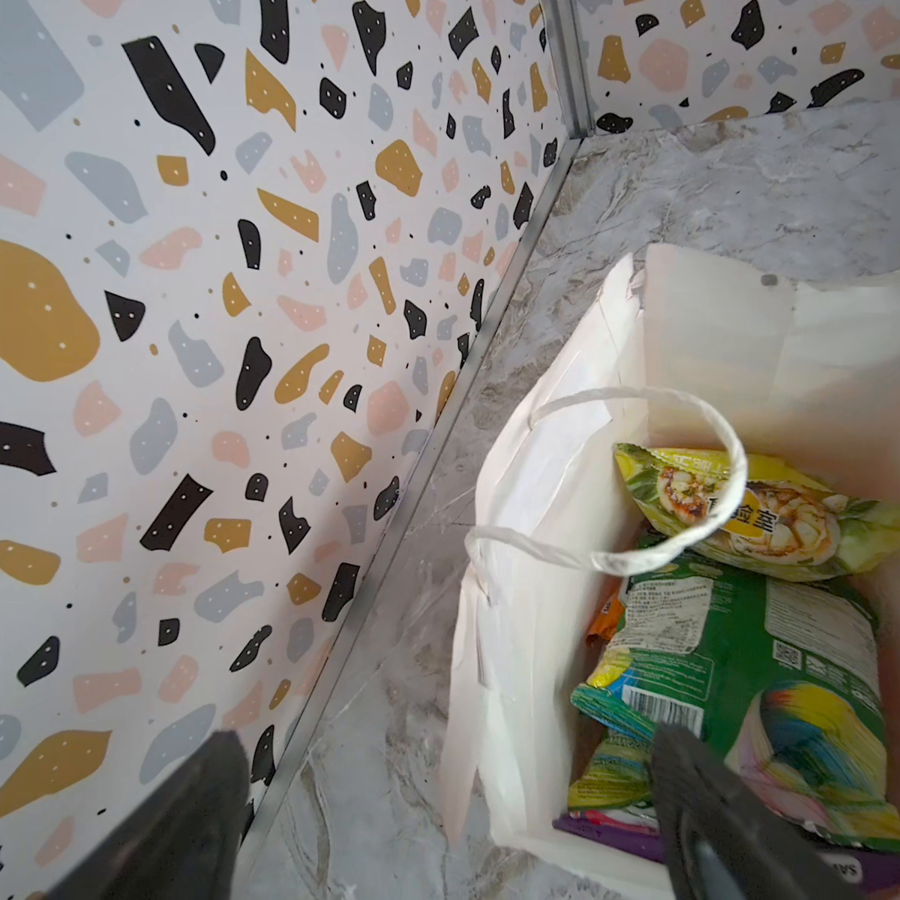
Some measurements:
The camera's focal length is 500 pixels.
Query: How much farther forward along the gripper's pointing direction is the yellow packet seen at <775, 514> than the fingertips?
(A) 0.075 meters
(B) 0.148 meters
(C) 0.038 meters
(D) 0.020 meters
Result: (B)
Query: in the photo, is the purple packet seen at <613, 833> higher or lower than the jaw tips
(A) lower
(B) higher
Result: (A)
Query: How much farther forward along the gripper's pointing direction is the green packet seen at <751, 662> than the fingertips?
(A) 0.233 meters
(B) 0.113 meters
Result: (B)
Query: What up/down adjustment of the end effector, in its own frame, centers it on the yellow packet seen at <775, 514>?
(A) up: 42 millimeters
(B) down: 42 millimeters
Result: (B)
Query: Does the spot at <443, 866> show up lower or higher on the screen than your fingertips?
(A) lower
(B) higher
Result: (A)
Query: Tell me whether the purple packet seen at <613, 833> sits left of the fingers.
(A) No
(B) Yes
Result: (A)
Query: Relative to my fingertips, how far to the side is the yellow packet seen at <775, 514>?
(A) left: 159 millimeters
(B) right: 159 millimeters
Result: (B)
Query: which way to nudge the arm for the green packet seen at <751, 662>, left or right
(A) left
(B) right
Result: (B)
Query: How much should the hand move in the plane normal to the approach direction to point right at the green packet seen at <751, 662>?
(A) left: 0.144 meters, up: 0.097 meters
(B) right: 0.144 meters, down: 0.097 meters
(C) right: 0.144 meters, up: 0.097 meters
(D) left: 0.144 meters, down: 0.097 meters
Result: (B)
